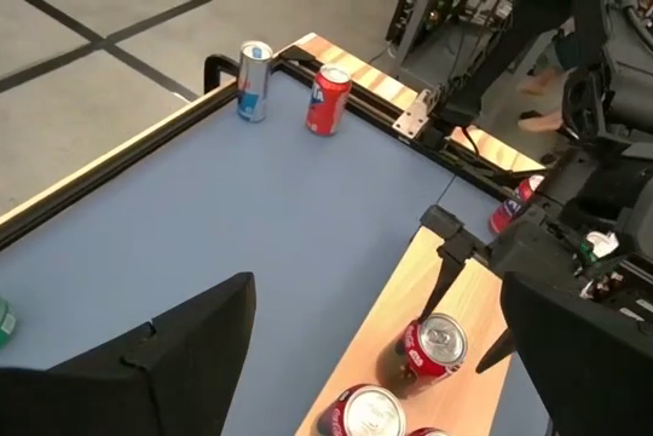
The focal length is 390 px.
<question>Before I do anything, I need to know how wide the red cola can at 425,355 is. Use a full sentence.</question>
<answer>The real-world width of the red cola can at 425,355 is close to 0.058 meters.</answer>
